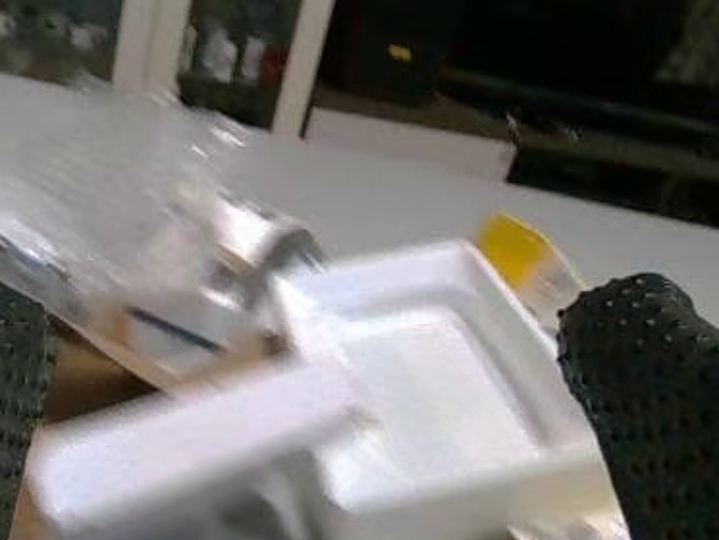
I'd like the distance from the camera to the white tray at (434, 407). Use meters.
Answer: ~0.289 m
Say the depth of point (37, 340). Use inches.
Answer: ~3.7 in
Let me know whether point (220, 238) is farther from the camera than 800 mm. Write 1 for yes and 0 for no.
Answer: 0
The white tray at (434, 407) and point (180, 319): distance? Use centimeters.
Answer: ~10.6 cm
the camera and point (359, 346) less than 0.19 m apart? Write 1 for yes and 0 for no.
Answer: 0
